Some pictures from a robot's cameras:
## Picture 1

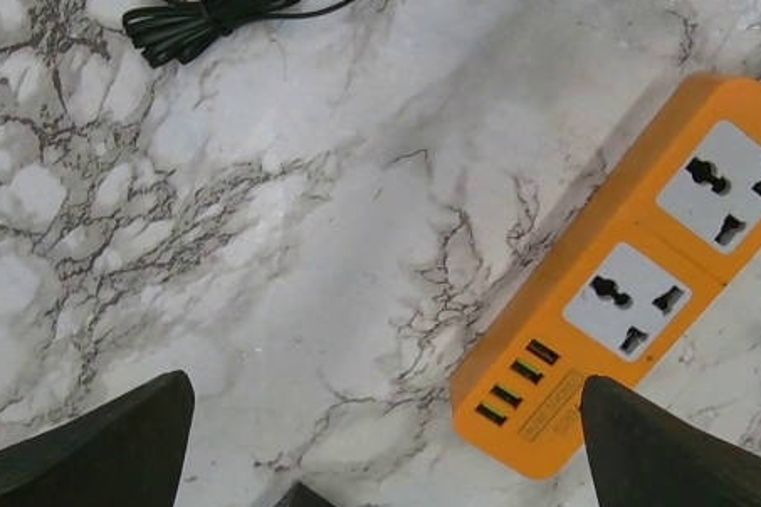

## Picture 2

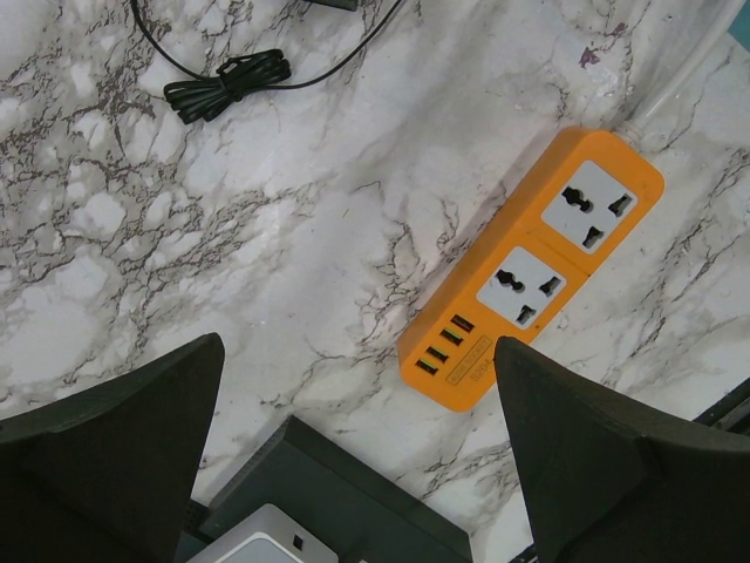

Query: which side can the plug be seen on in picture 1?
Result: right
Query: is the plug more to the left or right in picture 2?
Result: right
